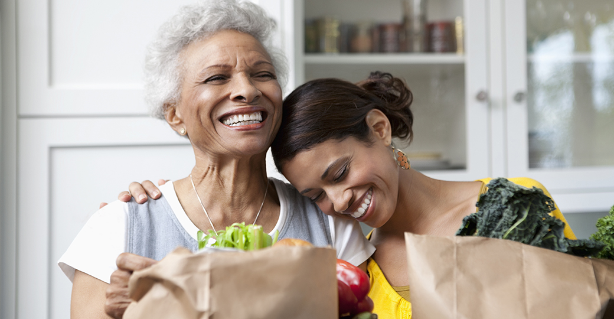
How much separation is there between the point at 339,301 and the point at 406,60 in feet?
5.00

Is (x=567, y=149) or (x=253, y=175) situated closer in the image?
(x=253, y=175)

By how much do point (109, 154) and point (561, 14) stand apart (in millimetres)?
1940

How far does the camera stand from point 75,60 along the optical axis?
138cm

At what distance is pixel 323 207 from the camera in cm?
106

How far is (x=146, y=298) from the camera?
0.48 metres

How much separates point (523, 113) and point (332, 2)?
0.93 meters

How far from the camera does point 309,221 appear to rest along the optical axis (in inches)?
43.8

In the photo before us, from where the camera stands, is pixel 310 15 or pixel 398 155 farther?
pixel 310 15

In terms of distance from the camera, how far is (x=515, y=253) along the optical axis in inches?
21.4

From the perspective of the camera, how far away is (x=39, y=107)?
4.41 feet

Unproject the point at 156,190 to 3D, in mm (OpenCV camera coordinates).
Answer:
(-354, 73, 1075)

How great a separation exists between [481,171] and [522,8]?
0.69 metres

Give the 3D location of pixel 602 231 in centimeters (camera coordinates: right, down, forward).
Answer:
(41, 10, 64)

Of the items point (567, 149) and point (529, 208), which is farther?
point (567, 149)

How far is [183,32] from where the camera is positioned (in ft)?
3.41

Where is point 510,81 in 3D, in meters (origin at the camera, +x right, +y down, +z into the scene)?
(0.85, -0.33, 1.90)

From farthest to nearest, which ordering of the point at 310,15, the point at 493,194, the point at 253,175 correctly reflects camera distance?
1. the point at 310,15
2. the point at 253,175
3. the point at 493,194

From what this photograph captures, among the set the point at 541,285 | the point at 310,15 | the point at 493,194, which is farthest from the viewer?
the point at 310,15

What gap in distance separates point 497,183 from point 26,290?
4.36 ft

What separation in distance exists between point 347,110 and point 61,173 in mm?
889

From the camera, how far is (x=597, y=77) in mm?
2055

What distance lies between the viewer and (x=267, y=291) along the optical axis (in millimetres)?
465
